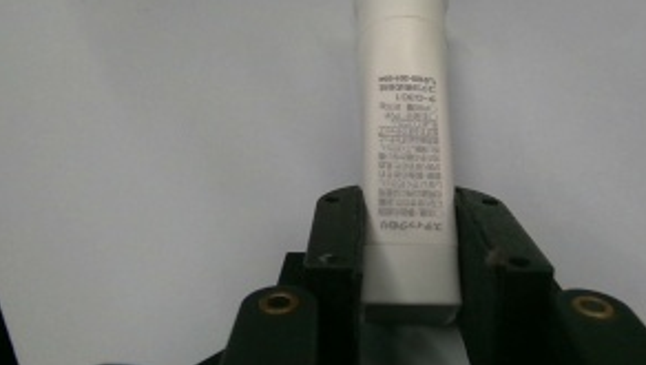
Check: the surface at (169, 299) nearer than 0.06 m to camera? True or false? False.
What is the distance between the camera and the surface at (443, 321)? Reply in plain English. Close to 0.081 m.
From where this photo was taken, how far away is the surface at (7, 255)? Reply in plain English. Maybe 0.120 m.
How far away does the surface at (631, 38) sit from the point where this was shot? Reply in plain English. I'd estimate 0.138 m.
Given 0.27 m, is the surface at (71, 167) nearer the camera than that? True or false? True.
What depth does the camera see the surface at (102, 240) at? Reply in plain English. It's roughly 0.120 m from the lens.
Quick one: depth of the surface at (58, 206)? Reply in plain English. Somewhere near 0.125 m.
